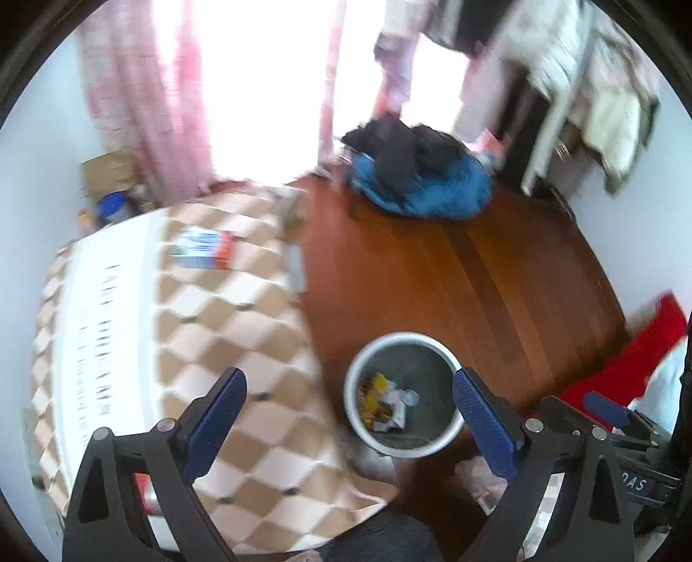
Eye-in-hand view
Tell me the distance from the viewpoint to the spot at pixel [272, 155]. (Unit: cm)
90
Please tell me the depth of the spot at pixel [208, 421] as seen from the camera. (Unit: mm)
71
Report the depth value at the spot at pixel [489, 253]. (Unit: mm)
995
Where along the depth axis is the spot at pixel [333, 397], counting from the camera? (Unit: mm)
686
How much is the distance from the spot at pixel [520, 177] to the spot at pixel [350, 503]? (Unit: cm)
110
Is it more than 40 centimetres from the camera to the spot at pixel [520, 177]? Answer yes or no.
Yes
